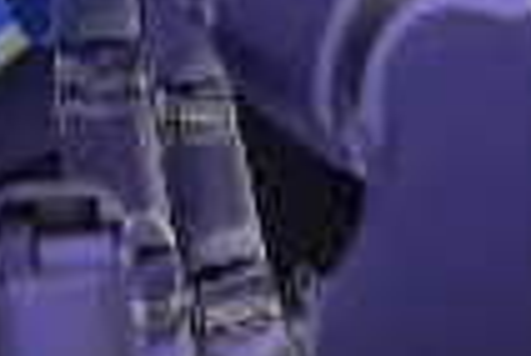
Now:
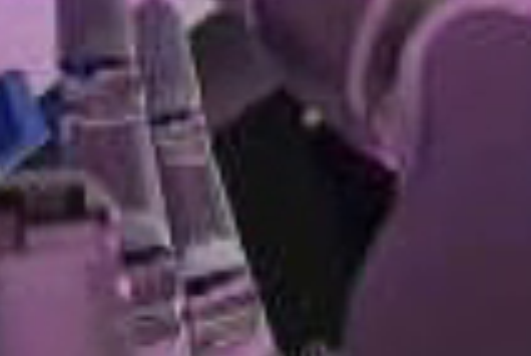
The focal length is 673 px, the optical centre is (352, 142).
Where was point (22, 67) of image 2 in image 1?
out of view
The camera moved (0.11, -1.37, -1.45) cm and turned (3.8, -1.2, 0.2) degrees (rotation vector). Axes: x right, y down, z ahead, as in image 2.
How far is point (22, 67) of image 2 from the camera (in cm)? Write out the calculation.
Match in image 1: out of view, so can't triangulate
Depth by eye ≈ 18.0 cm
